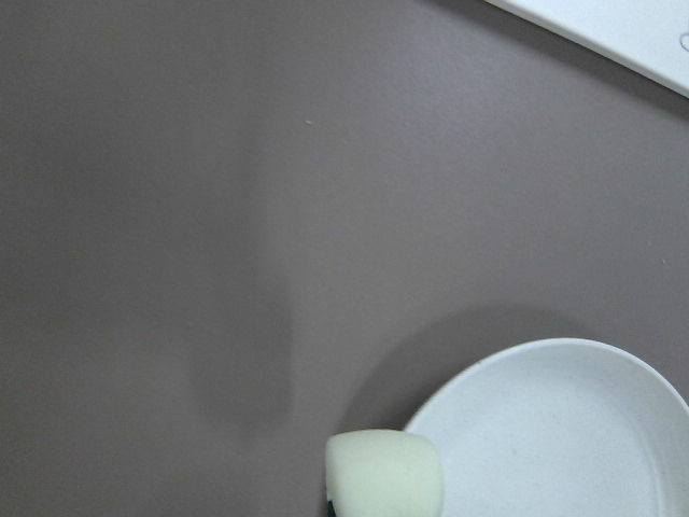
Checking: how far is the bun @ (x=384, y=471) from my camera right now in centimetres? Reply in plain English.
13.5 cm.

Checking: how far is the plate @ (x=560, y=431) from my camera right now in centimetres? Reply in plain English.
25.5 cm.

Checking: how far is pixel (x=425, y=463) from my camera right now in centimetres? Reply in plain English.
13.9 cm.

Checking: how far is pixel (x=322, y=197) from my camera right now in centimetres? Reply in plain English.
23.5 cm.

Checking: how far is pixel (x=626, y=374) from my camera right now in centimetres? Reply in plain English.
24.9 cm.

Checking: how far is pixel (x=255, y=430) from my camera right now in centimetres? Reply in plain English.
21.8 cm.

